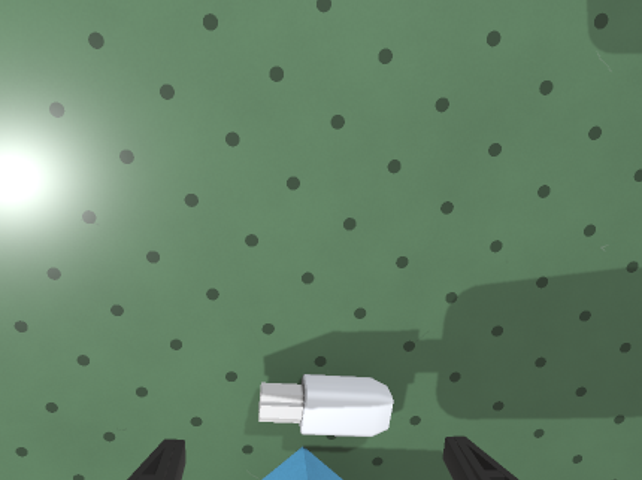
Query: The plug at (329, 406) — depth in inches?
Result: Approx. 6.1 in
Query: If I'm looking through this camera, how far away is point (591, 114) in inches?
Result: Approx. 6.1 in
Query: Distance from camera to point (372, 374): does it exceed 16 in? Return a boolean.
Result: False
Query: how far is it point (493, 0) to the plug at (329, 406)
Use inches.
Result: Approx. 5.4 in
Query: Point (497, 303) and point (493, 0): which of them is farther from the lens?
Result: Point (497, 303)
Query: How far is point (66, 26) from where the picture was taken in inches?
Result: Approx. 5.0 in
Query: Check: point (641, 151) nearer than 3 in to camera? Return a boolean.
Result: False
